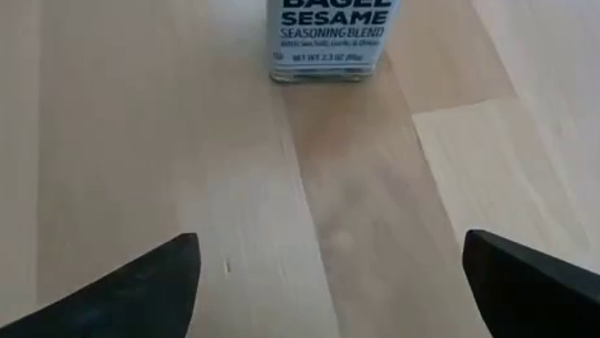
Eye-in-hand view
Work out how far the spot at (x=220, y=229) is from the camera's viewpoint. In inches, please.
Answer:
I'd estimate 5.6 in.
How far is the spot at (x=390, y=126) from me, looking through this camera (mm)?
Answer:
Approximately 165 mm.
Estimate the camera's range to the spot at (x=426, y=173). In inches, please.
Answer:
The camera is 6.2 in from the spot at (x=426, y=173).
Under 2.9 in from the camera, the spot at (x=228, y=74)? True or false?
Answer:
False
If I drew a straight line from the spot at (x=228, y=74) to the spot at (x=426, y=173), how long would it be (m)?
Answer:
0.087 m or so.
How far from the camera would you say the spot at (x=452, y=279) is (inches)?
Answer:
That's 5.5 in.
